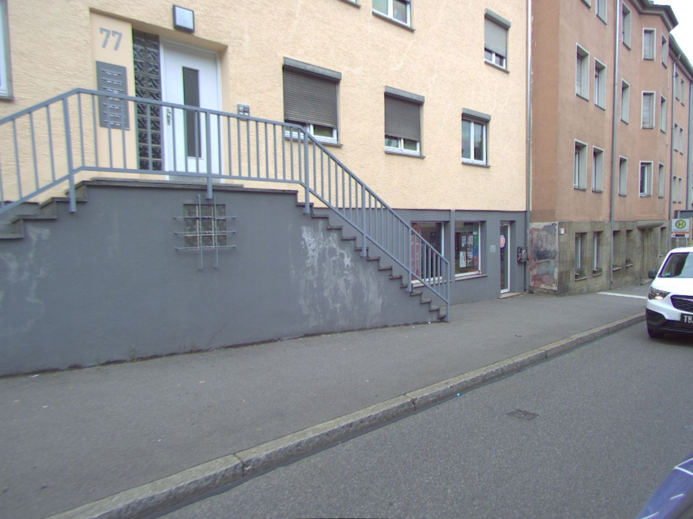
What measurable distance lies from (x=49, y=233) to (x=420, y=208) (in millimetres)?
7605

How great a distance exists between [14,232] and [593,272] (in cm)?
1655

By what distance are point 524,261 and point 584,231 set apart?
10.8 ft

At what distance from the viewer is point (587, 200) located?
591 inches

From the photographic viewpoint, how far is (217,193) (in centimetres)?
559

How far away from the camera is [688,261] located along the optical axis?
9.59m

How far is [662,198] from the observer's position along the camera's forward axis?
20.3 metres

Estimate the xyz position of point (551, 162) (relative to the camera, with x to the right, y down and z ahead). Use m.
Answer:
(6.72, -3.07, 14.12)

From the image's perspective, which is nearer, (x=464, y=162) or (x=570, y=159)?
(x=464, y=162)

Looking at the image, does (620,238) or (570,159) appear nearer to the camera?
(570,159)

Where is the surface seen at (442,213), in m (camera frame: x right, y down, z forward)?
(2.38, -1.12, 10.80)

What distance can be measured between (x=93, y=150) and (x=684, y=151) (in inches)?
1298

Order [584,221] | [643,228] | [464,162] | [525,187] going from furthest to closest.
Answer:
[643,228] > [584,221] > [525,187] > [464,162]

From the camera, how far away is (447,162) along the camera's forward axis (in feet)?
35.5

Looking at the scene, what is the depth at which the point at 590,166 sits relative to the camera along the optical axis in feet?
49.4

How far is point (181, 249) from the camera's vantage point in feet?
17.5

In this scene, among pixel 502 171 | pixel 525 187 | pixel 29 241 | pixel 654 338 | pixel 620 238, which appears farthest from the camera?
pixel 620 238

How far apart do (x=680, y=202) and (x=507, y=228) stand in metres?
20.4

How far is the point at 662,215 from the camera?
66.7ft

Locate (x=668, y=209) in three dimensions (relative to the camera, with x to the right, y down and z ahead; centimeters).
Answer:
(1589, -236, 2134)

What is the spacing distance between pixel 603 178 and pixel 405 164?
35.2ft

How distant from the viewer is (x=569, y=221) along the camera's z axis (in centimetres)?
1370

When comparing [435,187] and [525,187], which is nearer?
[435,187]
